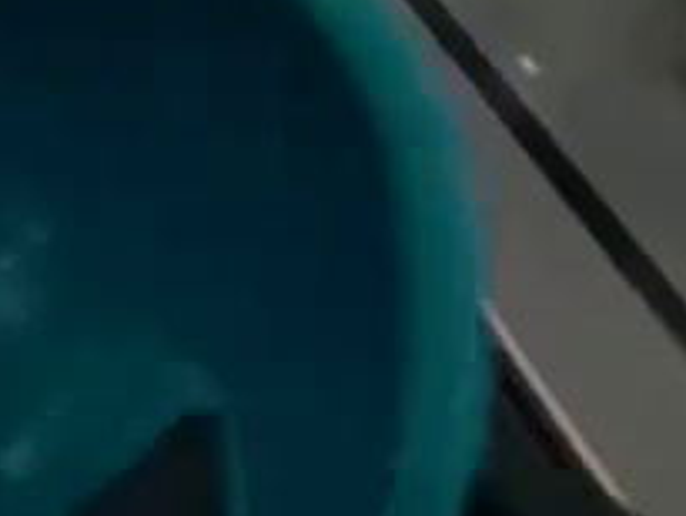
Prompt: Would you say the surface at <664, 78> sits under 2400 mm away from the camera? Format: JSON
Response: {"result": true}

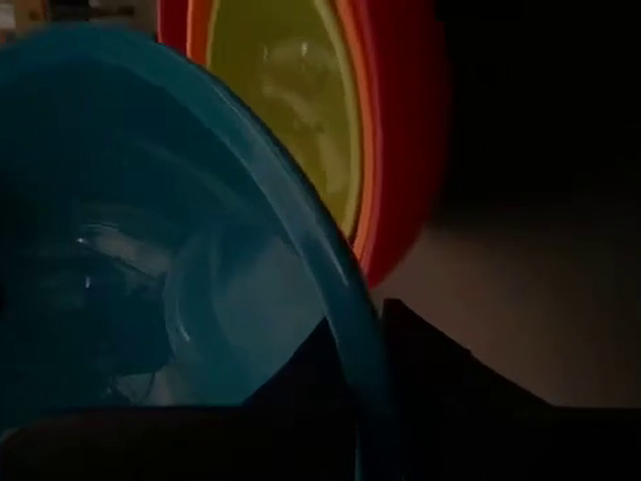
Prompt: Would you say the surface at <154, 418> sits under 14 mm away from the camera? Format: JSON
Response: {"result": false}

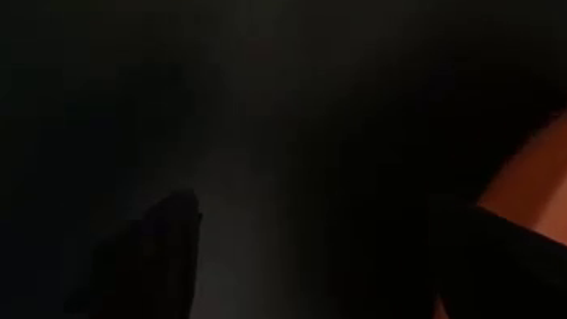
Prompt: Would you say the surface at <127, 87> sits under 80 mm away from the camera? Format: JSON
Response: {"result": false}

